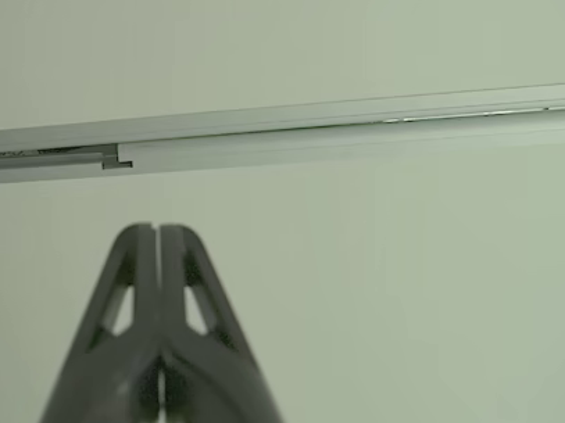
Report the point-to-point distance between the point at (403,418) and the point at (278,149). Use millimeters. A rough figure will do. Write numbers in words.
Four hundred eighty-eight millimetres.

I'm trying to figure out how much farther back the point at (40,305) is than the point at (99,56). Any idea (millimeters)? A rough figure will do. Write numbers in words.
One hundred seventy-seven millimetres.

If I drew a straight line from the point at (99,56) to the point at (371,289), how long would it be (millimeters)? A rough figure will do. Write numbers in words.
Four hundred forty-eight millimetres.

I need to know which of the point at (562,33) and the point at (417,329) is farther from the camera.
The point at (417,329).

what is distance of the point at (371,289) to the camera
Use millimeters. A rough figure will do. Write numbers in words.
Eight hundred ninety-eight millimetres.

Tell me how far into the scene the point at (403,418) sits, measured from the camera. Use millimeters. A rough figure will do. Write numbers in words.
One thousand forty-three millimetres.

